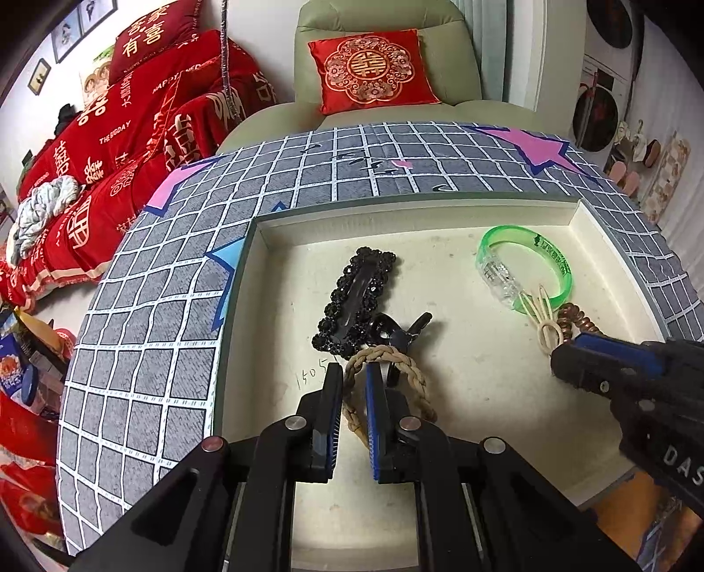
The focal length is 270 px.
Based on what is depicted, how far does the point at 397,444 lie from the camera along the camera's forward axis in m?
0.075

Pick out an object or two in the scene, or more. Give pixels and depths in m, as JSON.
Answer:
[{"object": "smaller black clip", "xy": [396, 332], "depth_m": 0.138}]

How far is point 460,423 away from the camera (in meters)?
0.124

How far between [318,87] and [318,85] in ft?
0.033

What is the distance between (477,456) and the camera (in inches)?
2.61

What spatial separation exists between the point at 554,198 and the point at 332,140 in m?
0.293

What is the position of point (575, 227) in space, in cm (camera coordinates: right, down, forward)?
(21.6, -7.3, 19.5)

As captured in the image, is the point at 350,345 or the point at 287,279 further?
the point at 287,279

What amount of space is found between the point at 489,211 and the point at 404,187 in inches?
3.58

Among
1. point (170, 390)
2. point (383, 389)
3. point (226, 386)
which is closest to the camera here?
point (383, 389)

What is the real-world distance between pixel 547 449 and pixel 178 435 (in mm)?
221

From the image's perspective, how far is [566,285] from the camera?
151 millimetres

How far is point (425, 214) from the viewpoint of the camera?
19.4cm

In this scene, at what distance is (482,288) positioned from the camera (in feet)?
0.556

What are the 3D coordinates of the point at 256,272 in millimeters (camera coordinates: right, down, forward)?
(-67, -20, 176)

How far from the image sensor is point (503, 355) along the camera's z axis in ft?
0.465

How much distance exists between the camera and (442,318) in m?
0.160

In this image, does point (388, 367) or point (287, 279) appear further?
point (287, 279)
